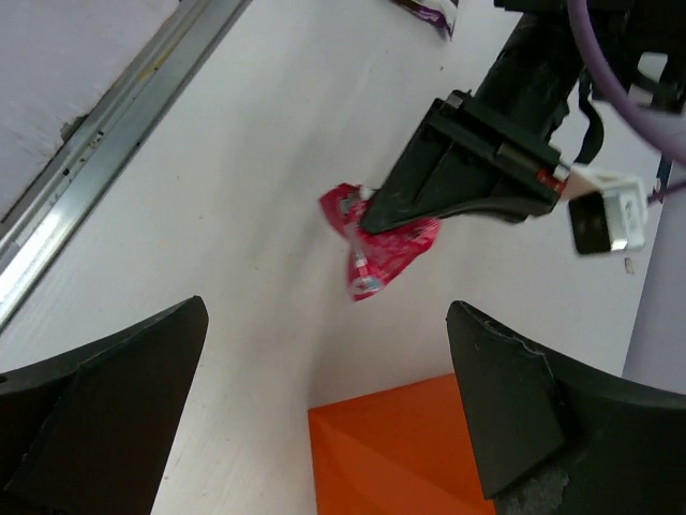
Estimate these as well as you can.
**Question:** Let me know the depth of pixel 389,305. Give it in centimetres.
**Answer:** Approx. 44.5 centimetres.

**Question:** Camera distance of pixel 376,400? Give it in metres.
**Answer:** Approx. 0.398 metres.

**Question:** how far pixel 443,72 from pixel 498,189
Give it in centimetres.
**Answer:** Approx. 30.8 centimetres.

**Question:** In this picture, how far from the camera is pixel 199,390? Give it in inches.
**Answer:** Approx. 13.8 inches.

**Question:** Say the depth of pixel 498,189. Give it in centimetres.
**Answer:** Approx. 26.3 centimetres.

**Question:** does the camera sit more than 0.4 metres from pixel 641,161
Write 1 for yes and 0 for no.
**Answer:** 1

